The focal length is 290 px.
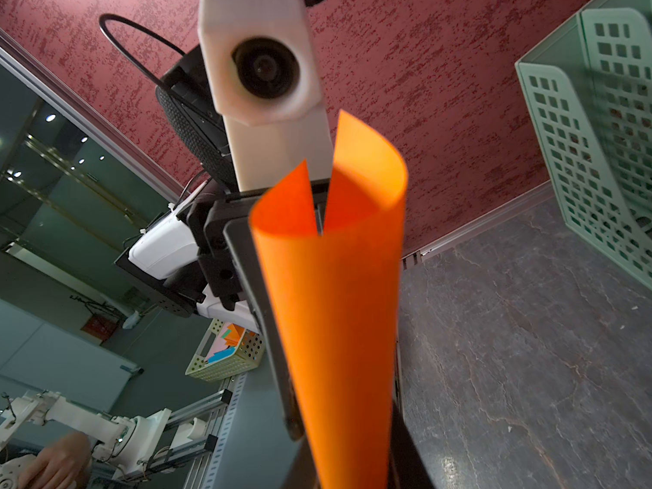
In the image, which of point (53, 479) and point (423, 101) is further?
point (53, 479)

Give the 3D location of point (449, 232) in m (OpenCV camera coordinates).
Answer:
(0.303, -0.027, 0.683)

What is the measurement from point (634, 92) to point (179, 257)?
1.784ft

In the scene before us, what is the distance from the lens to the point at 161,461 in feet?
2.678

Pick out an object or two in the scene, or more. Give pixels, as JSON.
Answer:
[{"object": "square paper", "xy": [338, 305]}]

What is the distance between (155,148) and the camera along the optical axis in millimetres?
666

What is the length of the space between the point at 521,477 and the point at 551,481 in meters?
0.030

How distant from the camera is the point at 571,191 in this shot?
38.1 centimetres

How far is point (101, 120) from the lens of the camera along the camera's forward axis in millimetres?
635

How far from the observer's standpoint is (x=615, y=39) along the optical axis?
11.17 inches

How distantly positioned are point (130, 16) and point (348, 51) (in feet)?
1.215

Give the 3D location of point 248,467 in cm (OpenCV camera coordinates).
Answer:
(-15.7, 43.2, 62.1)

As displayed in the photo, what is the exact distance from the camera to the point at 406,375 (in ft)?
1.639

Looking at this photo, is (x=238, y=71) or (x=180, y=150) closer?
(x=238, y=71)

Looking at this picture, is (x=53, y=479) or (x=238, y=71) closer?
(x=238, y=71)

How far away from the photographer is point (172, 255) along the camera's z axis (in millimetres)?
352

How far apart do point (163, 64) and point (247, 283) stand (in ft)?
1.990

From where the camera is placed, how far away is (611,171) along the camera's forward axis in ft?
0.936
